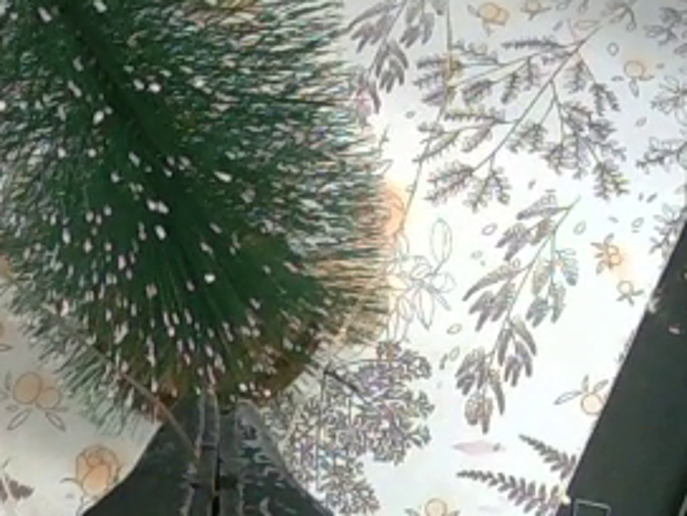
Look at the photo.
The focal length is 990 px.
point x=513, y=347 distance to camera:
39.2 cm
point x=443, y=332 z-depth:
39.3 cm
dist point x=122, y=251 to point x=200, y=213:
2.1 cm
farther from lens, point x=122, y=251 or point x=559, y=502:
point x=559, y=502
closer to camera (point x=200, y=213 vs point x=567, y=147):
point x=200, y=213
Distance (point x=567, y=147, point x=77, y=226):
26.0 cm
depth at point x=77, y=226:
23.3 cm
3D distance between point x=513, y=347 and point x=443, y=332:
2.8 cm
